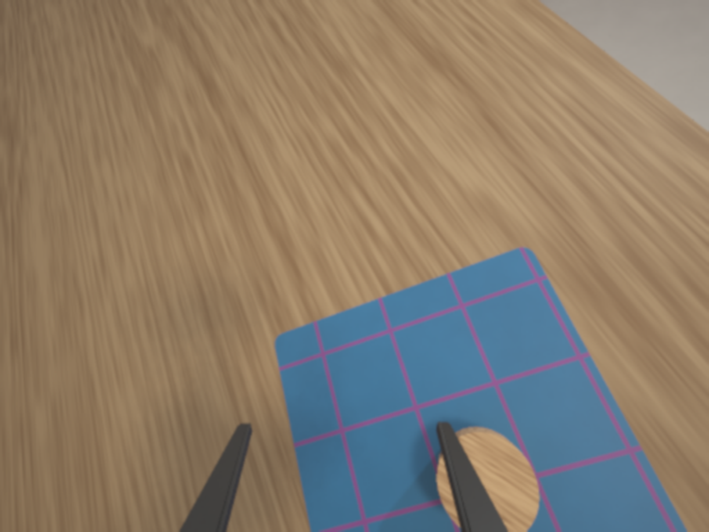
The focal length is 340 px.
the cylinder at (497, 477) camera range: 181 mm
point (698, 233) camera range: 215 mm
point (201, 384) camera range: 269 mm
